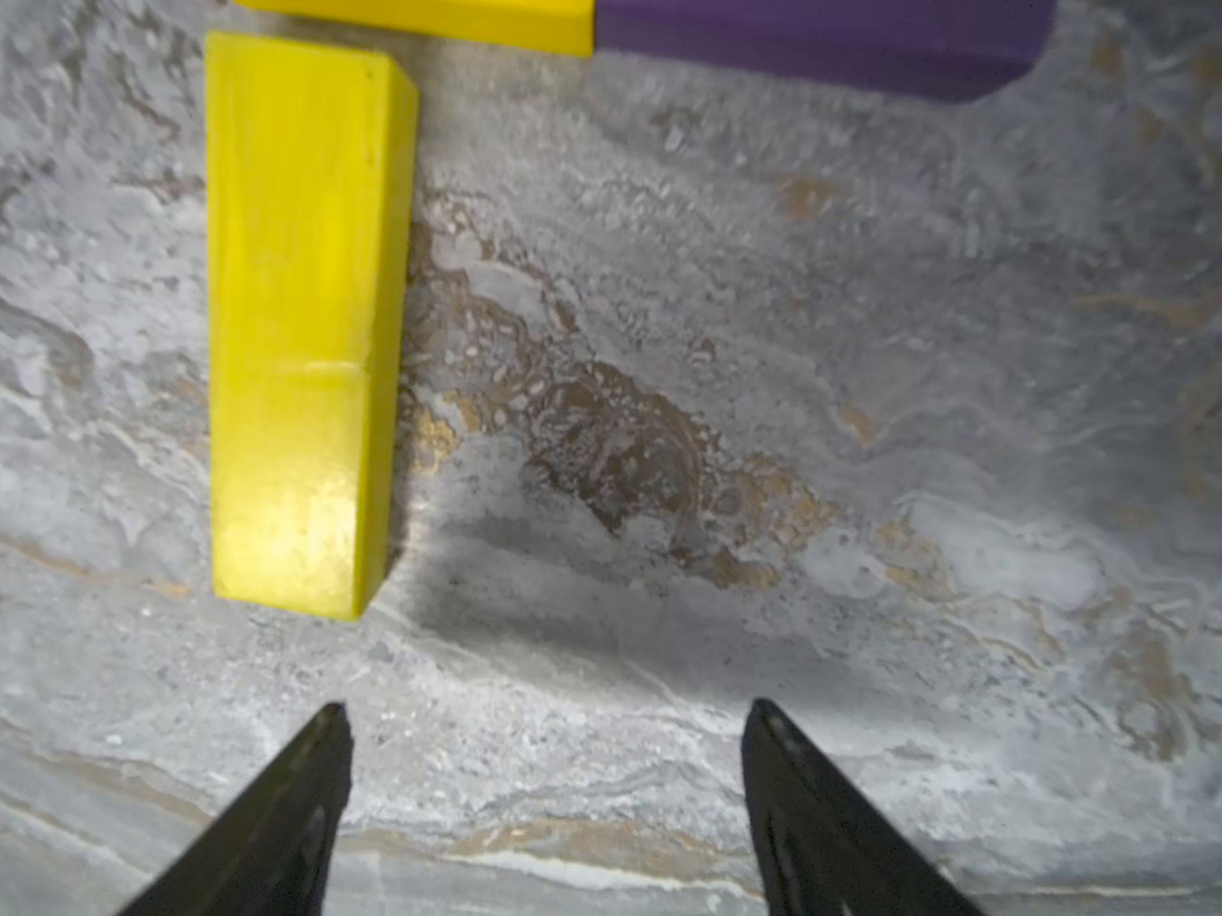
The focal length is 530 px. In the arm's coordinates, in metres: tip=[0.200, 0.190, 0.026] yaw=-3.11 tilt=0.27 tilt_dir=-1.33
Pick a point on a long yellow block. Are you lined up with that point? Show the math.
Long yellow block: at (301, 320)
Going straight down, the gripper lands at: (560, 658)
Gap right in the image ~ -0.043 m
Gap up in the image ~ 0.067 m
Image right, in the arm's axes = (cos(yaw), sin(yaw)) = (cos(-3.11), sin(-3.11)) = (-1.000, -0.032)
Image up, in the arm's axes = (-sin(yaw), cos(yaw)) = (0.032, -1.000)
Move = gap right * image right + gap up * image up = -0.043 * (-1.000, -0.032) + 0.067 * (0.032, -1.000) = (0.045, -0.066) m
Goal = tip + move = (0.200, 0.190) + (0.045, -0.066) = (0.245, 0.124) m
Length of the move = sqrt(0.045**2 + (-0.066)**2) = 0.080 m
Lined up (within 0.02 m)? 0.080 >= 0.02, so no
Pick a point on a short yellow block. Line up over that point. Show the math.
Short yellow block: at (407, 1)
Going straight down, the gripper lands at: (560, 658)
Gap right in the image ~ -0.024 m
Gap up in the image ~ 0.111 m
Image right, in the arm's axes = (cos(yaw), sin(yaw)) = (cos(-3.11), sin(-3.11)) = (-1.000, -0.032)
Image up, in the arm's axes = (-sin(yaw), cos(yaw)) = (0.032, -1.000)
Move = gap right * image right + gap up * image up = -0.024 * (-1.000, -0.032) + 0.111 * (0.032, -1.000) = (0.028, -0.110) m
Goal = tip + move = (0.200, 0.190) + (0.028, -0.110) = (0.228, 0.080) m
Length of the move = sqrt(0.028**2 + (-0.110)**2) = 0.114 m
Lined up to begin with (within 0.02 m)? 0.114 >= 0.02, so no
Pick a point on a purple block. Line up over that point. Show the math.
Purple block: at (818, 26)
Going straight down, the gripper lands at: (560, 658)
Gap right in the image ~ 0.035 m
Gap up in the image ~ 0.105 m
Image right, in the arm's axes = (cos(yaw), sin(yaw)) = (cos(-3.11), sin(-3.11)) = (-1.000, -0.032)
Image up, in the arm's axes = (-sin(yaw), cos(yaw)) = (0.032, -1.000)
Move = gap right * image right + gap up * image up = 0.035 * (-1.000, -0.032) + 0.105 * (0.032, -1.000) = (-0.032, -0.106) m
Goal = tip + move = (0.200, 0.190) + (-0.032, -0.106) = (0.168, 0.084) m
Length of the move = sqrt((-0.032)**2 + (-0.106)**2) = 0.111 m
Lined up to begin with (within 0.02 m)? 0.111 >= 0.02, so no
